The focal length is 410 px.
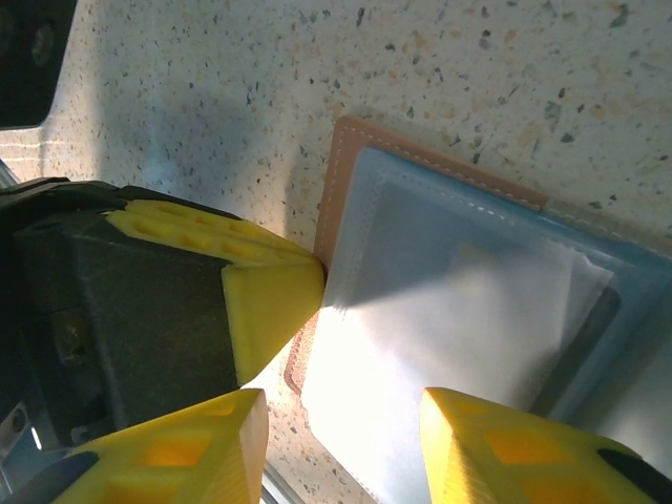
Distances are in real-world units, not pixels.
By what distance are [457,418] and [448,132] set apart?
63mm

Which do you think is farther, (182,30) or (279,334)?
(182,30)

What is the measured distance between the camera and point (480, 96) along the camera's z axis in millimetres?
91

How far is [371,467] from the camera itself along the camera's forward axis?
0.433 feet

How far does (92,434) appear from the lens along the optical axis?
108mm

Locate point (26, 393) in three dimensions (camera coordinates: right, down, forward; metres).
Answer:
(-0.077, 0.034, 0.101)

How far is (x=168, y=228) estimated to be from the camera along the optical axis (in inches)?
4.38

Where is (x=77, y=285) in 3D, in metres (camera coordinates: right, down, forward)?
(-0.060, 0.007, 0.094)

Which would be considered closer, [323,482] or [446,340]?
[446,340]

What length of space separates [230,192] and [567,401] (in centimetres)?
13.1

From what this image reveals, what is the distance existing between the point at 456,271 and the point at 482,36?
0.170ft

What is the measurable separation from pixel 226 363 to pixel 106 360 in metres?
0.028

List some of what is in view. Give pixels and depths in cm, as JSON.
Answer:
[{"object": "card holder", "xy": [347, 158], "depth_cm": 12.0}]

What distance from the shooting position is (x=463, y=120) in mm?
94

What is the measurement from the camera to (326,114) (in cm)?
12.1

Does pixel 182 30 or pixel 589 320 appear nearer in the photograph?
pixel 589 320

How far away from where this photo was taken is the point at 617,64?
0.073 metres

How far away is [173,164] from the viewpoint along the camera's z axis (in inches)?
7.39
